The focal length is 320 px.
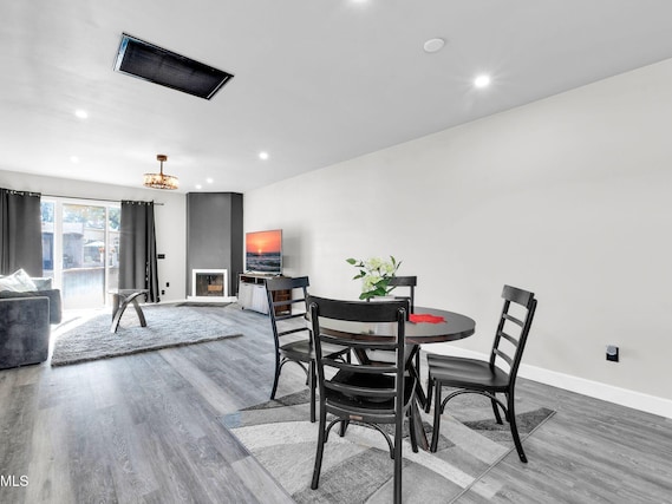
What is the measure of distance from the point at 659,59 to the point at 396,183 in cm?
244

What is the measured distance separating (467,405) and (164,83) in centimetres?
354

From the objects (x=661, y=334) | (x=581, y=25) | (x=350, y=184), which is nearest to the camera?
(x=581, y=25)

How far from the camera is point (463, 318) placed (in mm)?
2162

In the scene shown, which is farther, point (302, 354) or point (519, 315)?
point (519, 315)

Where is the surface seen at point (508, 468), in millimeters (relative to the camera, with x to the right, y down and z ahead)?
(936, 1182, 1804)

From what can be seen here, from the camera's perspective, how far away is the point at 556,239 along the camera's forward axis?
296 centimetres

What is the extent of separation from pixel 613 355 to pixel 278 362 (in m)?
2.64

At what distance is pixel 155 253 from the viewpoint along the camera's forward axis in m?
6.95

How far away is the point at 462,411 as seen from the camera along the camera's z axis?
7.94 feet

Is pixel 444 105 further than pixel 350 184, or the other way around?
pixel 350 184

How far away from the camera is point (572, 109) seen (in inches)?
113

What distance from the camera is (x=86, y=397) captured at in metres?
2.47

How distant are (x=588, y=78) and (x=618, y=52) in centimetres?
34

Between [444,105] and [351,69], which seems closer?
[351,69]

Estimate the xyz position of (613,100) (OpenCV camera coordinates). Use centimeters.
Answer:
(221, -121, 269)

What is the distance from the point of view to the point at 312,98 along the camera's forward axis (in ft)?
9.74

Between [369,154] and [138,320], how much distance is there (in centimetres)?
444

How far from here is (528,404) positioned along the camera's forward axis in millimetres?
2582

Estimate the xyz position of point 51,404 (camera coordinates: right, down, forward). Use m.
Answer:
(-2.18, 1.16, 2.35)

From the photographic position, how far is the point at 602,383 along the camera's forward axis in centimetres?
271

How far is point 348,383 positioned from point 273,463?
2.04ft

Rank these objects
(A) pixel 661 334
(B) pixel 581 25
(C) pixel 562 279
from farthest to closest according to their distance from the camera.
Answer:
(C) pixel 562 279 → (A) pixel 661 334 → (B) pixel 581 25
